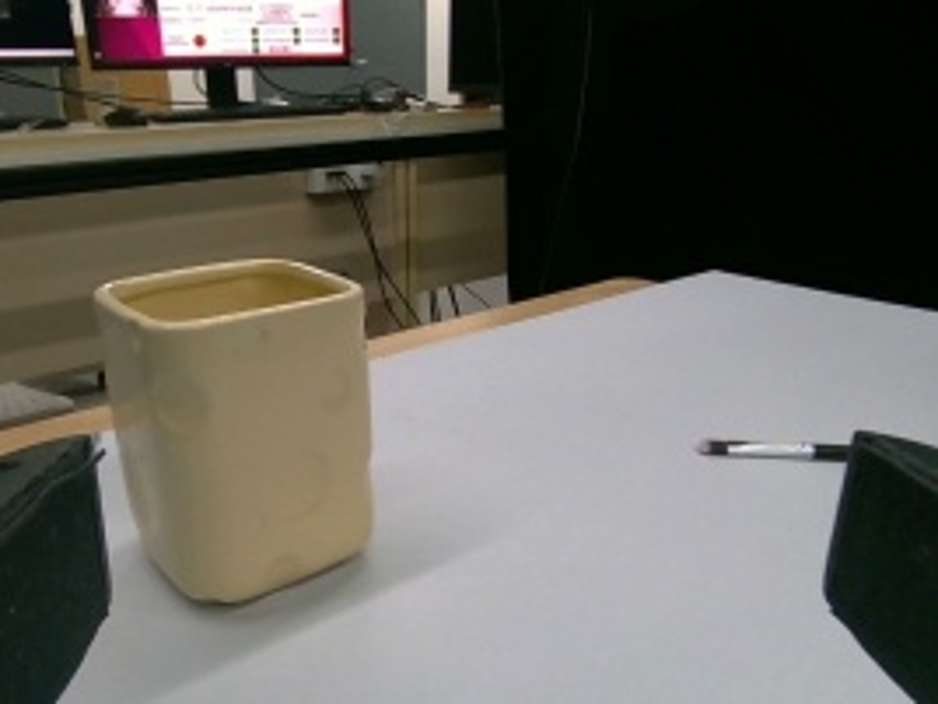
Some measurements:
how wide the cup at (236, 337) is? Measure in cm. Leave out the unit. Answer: 9.3
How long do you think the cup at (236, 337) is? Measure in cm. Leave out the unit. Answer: 13.2
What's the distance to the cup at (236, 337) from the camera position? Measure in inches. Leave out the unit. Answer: 9.4
